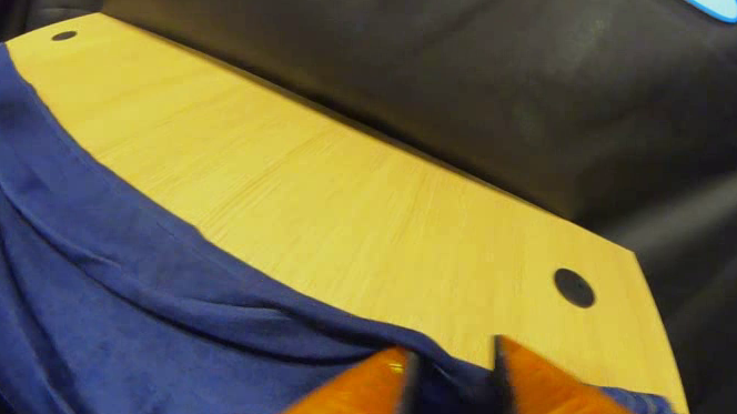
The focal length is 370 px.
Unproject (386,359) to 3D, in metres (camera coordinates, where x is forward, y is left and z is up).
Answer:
(0.134, -0.004, -0.070)

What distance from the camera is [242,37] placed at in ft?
1.322

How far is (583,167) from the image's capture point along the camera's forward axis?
0.380m

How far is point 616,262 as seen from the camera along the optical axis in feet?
1.261

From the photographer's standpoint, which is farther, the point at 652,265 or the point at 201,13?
the point at 652,265

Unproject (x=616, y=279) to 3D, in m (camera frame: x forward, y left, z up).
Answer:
(0.350, -0.297, -0.108)

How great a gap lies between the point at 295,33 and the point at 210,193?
244 millimetres

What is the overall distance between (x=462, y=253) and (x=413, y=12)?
288 mm

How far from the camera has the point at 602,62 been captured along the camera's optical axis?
0.962 feet

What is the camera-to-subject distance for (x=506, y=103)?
0.359 meters

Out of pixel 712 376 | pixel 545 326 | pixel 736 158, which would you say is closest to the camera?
pixel 545 326

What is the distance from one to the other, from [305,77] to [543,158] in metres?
0.316

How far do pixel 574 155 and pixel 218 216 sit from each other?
15.39 inches

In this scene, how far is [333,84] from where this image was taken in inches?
16.08

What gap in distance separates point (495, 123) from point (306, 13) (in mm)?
272

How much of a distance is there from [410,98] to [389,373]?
34.5 centimetres

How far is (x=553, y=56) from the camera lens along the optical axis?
0.309m

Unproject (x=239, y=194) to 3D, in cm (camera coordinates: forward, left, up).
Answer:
(28.9, 11.1, 1.0)

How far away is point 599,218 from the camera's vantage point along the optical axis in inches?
16.62

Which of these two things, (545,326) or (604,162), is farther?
(604,162)

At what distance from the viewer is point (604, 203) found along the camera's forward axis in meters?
0.406

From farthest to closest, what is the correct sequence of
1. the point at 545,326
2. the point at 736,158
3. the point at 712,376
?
1. the point at 712,376
2. the point at 736,158
3. the point at 545,326

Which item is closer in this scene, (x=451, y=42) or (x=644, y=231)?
(x=451, y=42)
